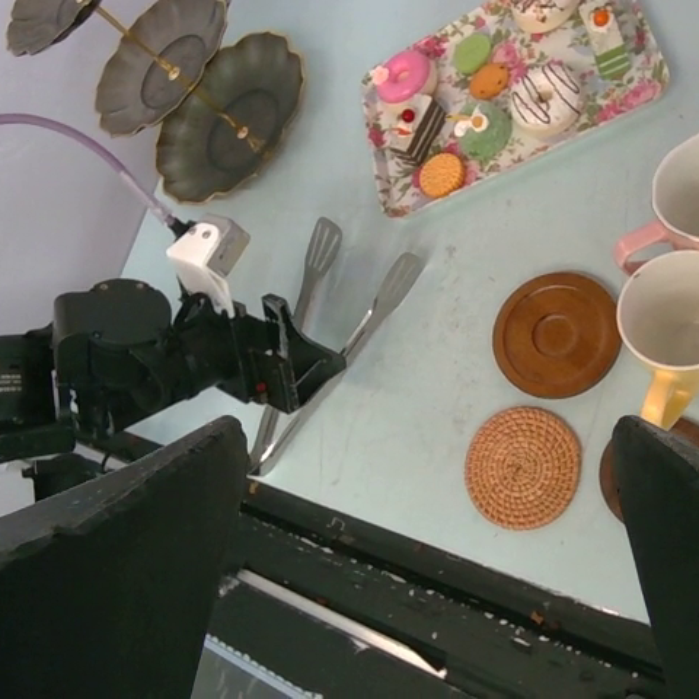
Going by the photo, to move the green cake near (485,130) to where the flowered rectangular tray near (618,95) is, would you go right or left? right
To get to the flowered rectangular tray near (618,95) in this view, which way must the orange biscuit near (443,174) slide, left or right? right
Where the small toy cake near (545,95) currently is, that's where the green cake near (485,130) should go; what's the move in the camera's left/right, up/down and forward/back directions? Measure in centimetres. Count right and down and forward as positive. [5.3, -2.6, -2.0]
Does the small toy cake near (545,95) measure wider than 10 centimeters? no
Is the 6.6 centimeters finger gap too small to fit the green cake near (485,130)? no
